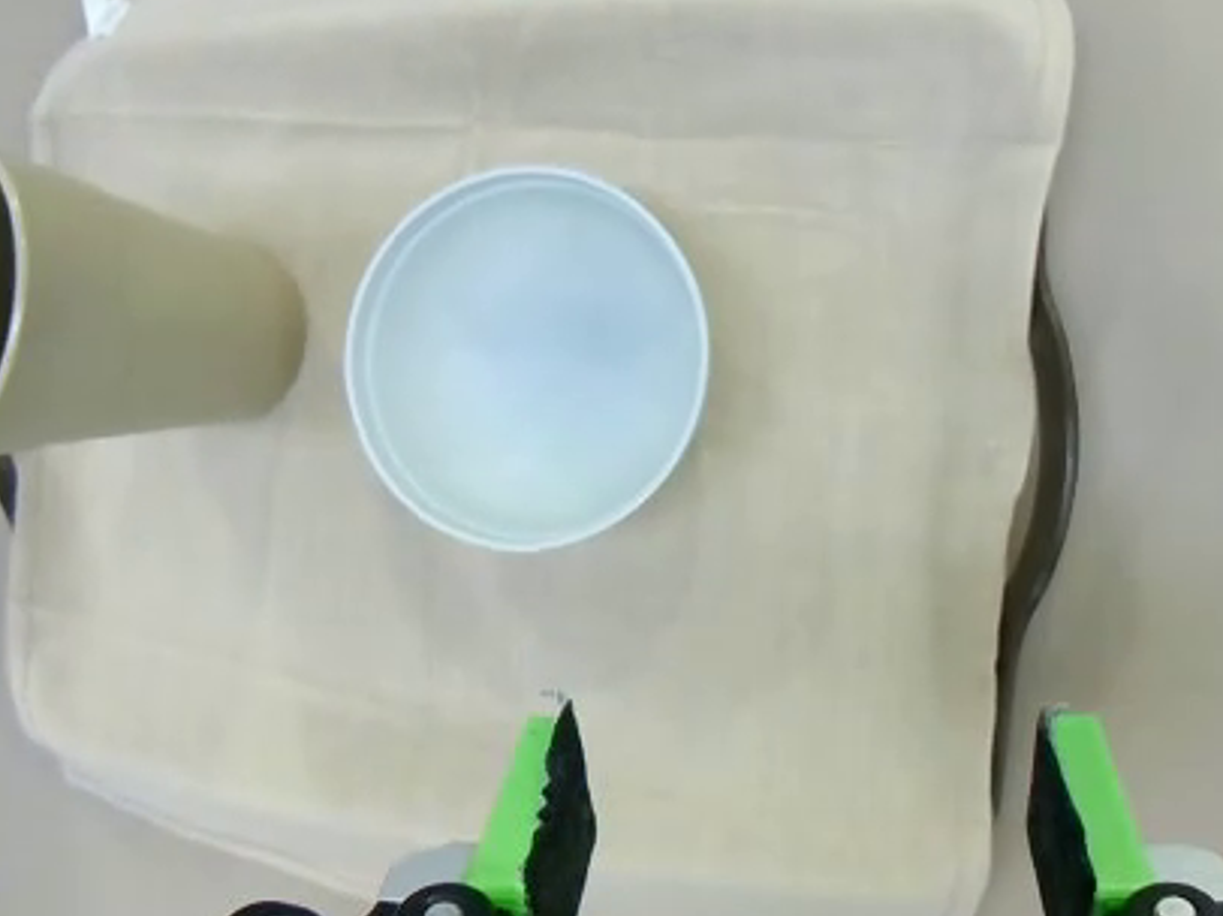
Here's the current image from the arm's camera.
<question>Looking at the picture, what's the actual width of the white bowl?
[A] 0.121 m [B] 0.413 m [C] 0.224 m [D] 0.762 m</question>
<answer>A</answer>
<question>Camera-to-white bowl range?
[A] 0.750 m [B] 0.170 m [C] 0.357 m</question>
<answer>C</answer>
